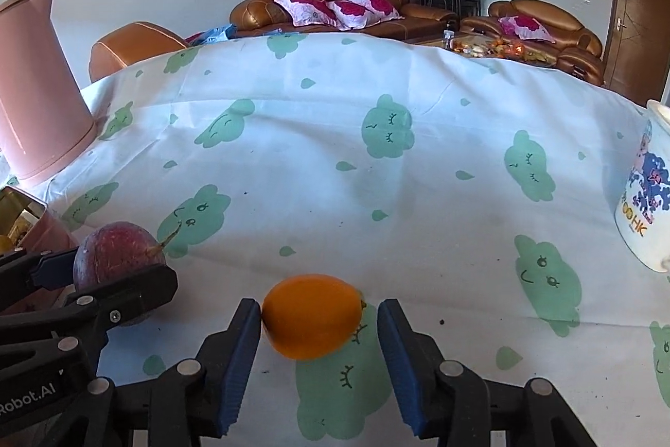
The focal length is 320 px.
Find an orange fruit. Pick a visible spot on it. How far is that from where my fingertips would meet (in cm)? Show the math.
Where the fingertips would meet: pixel (319, 312), depth: about 12.9 cm
Orange fruit: pixel (312, 316), depth: about 11.3 cm
Ahead = object depth - fingertip depth = 11.3 - 12.9 = -1.6 cm
Right of the fingertips: about -0.3 cm
Down from the fingertips: about -0.3 cm
Straight-line distance = sqrt(ahead^2 + right^2 + down^2) = sqrt((-1.6)^2 + (-0.3)^2 + (-0.3)^2) = 1.7 cm
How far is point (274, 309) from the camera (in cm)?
11.6
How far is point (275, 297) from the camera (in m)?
0.119
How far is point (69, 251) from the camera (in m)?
0.129
